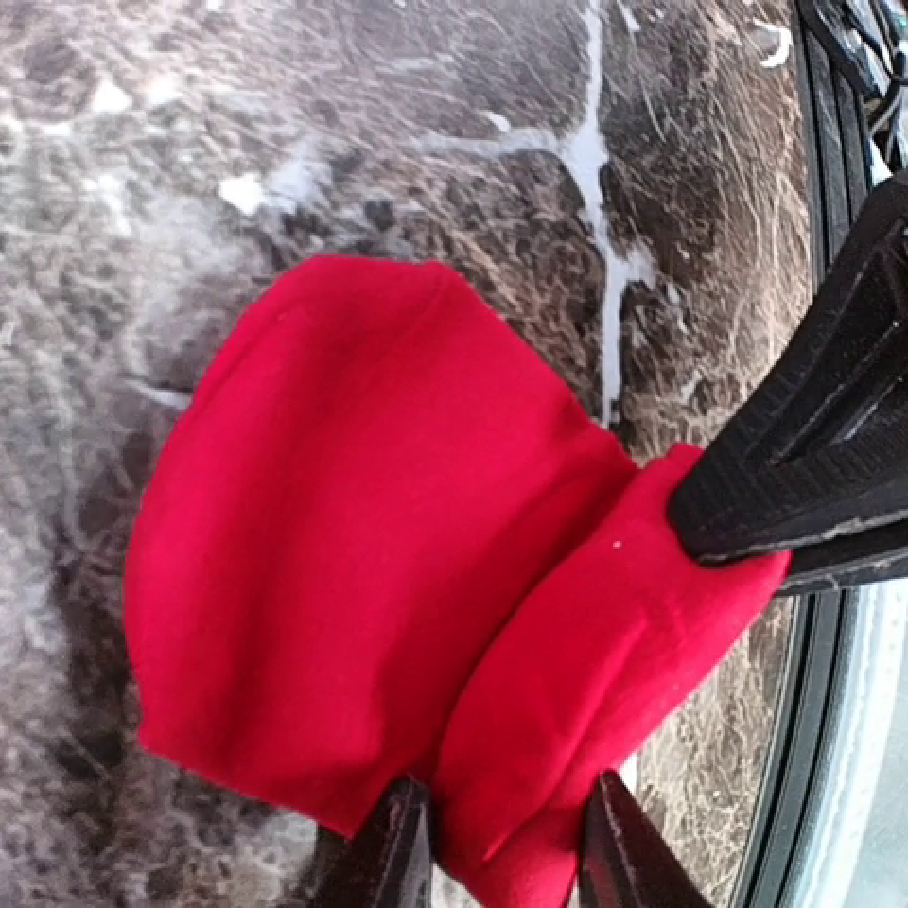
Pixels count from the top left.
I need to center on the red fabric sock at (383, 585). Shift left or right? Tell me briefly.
That's left.
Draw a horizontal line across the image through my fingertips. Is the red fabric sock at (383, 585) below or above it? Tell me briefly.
In the image, the red fabric sock at (383, 585) is above the fingertips.
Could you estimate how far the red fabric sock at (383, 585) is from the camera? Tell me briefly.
Somewhere near 8.9 centimetres.
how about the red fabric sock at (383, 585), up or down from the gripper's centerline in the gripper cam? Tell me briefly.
The gripper should go up.
